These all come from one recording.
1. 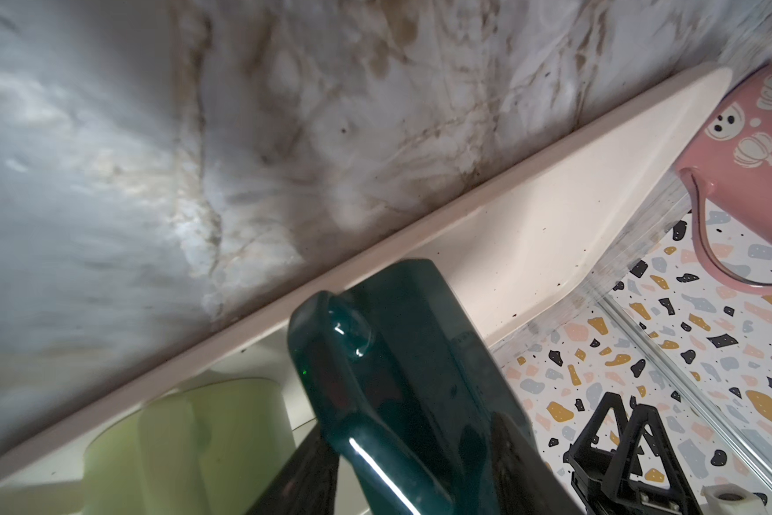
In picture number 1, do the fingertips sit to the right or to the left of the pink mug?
Left
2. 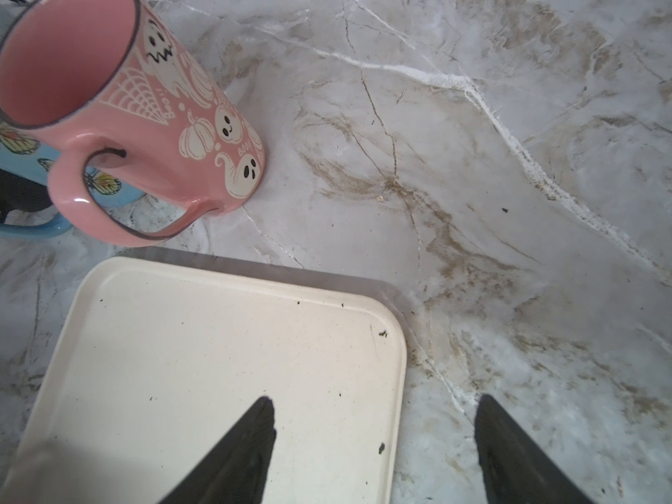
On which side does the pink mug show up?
Left
